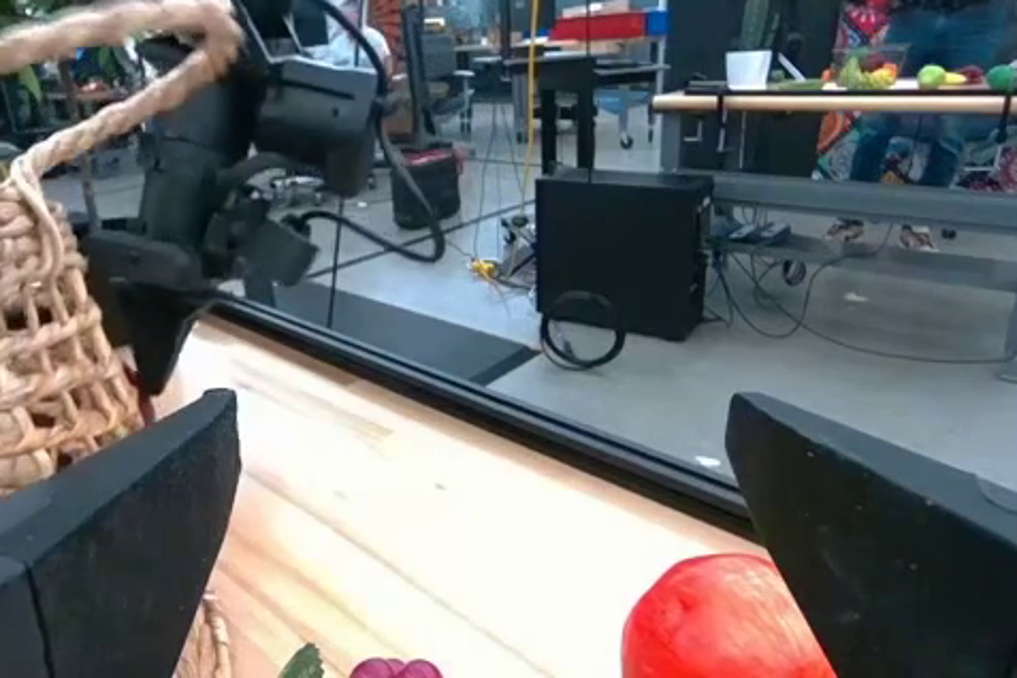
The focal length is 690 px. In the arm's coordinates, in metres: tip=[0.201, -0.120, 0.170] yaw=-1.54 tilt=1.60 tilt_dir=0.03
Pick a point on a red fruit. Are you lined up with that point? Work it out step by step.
Red fruit: at (717, 625)
Where the gripper would land if lowered straight down: below the image
Error right in the image ≈ 0.073 m
Error up in the image ≈ 0.078 m
Image right, in the arm's axes = (cos(yaw), sin(yaw)) = (cos(-1.54), sin(-1.54)) = (0.031, -1.000)
Image up, in the arm's axes = (-sin(yaw), cos(yaw)) = (1.000, 0.031)
Move = error right × image right + error up × image up = 0.073 × (0.031, -1.000) + 0.078 × (1.000, 0.031) = (0.080, -0.071) m
Goal = tip + move = (0.201, -0.120) + (0.080, -0.071) = (0.281, -0.191) m
Distance to move = √(0.080² + (-0.071)²) = 0.107 m
Lined up (within 0.02 m)? 0.107 ≥ 0.02, so no
